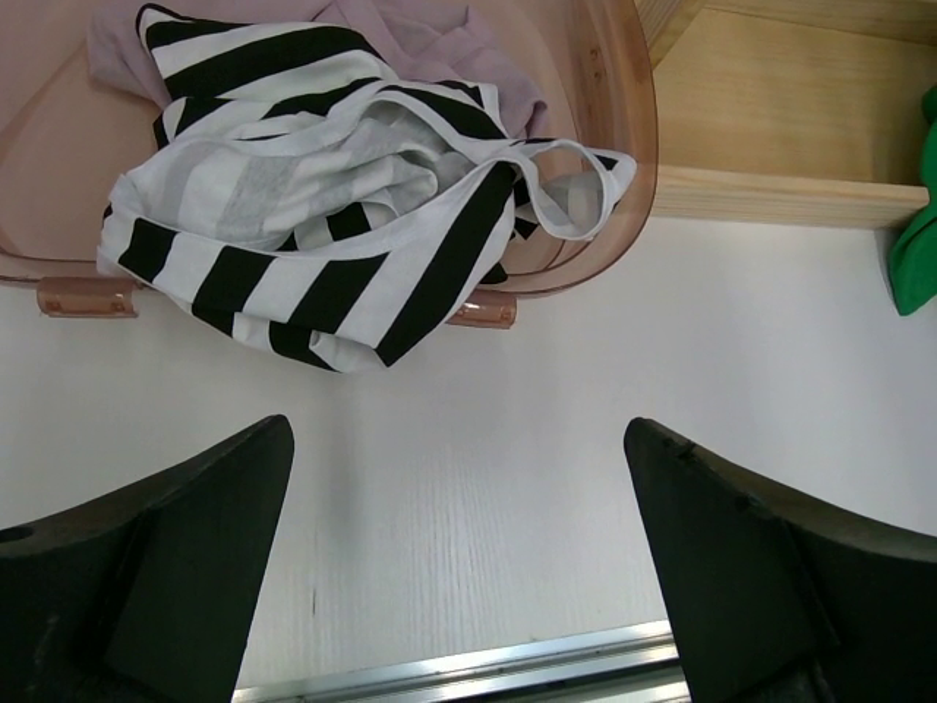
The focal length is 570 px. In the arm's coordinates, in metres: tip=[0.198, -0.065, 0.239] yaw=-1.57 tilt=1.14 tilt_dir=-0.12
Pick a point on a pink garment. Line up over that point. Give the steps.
Pink garment: pixel (431, 40)
Where the gripper would land: (375, 477)
Gap right in the picture ≈ 0.019 m
Gap up in the picture ≈ 0.311 m
Picture right, in the arm's axes = (cos(yaw), sin(yaw)) = (cos(-1.57), sin(-1.57)) = (0.001, -1.000)
Picture up, in the arm's axes = (-sin(yaw), cos(yaw)) = (1.000, 0.001)
Move = gap right · picture right + gap up · picture up = 0.019 · (0.001, -1.000) + 0.311 · (1.000, 0.001) = (0.311, -0.019) m
New position = tip + move = (0.198, -0.065) + (0.311, -0.019) = (0.509, -0.084) m
Length of the move = √(0.311² + (-0.019)²) = 0.312 m
Lined up already (within 0.02 m)? 0.312 ≥ 0.02, so no
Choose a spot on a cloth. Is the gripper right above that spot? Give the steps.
Cloth: pixel (327, 201)
Where the gripper would land: (375, 477)
Gap right in the picture ≈ -0.042 m
Gap up in the picture ≈ 0.118 m
Picture right, in the arm's axes = (cos(yaw), sin(yaw)) = (cos(-1.57), sin(-1.57)) = (0.001, -1.000)
Picture up, in the arm's axes = (-sin(yaw), cos(yaw)) = (1.000, 0.001)
Move = gap right · picture right + gap up · picture up = -0.042 · (0.001, -1.000) + 0.118 · (1.000, 0.001) = (0.118, 0.042) m
New position = tip + move = (0.198, -0.065) + (0.118, 0.042) = (0.316, -0.023) m
Length of the move = √(0.118² + 0.042²) = 0.125 m
Lined up (within 0.02 m)? 0.125 ≥ 0.02, so no
